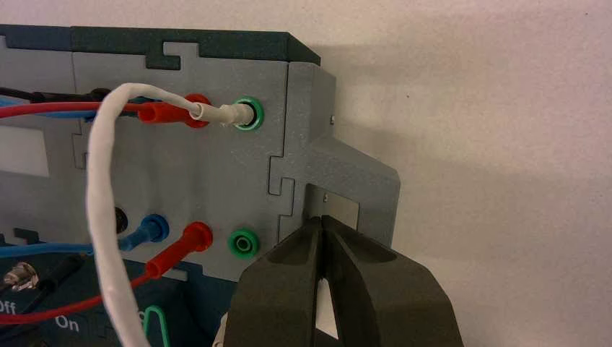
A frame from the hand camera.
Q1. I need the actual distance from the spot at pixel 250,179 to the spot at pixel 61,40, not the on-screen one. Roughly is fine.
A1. 0.10 m.

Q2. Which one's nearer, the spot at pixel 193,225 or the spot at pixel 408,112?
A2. The spot at pixel 193,225.

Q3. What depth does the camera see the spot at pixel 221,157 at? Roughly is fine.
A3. 0.13 m.

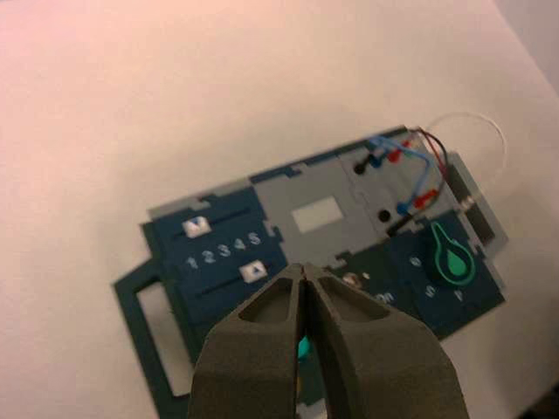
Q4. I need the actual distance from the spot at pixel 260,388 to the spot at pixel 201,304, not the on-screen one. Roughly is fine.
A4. 0.26 m.

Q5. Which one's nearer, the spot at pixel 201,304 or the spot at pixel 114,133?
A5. The spot at pixel 201,304.

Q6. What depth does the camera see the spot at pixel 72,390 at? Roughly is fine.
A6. 0.35 m.

